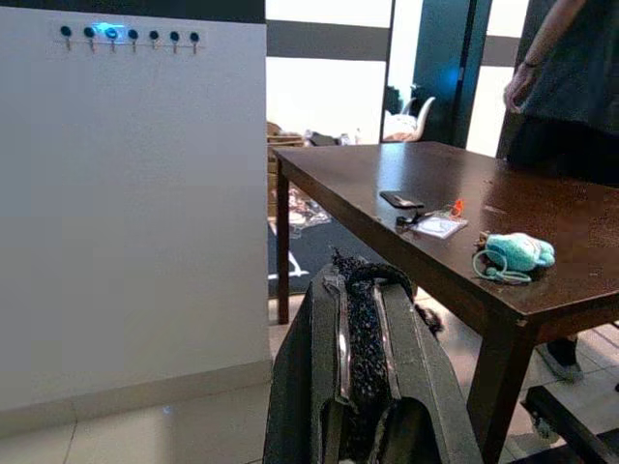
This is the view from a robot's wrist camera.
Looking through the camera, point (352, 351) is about 7 cm away.
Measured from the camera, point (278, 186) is 128 cm away.
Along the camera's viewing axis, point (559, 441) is 100 cm out.
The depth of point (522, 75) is 118 cm.
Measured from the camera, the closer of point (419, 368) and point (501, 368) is point (419, 368).
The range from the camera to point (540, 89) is 115 cm.
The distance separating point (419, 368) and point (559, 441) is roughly 125 cm.
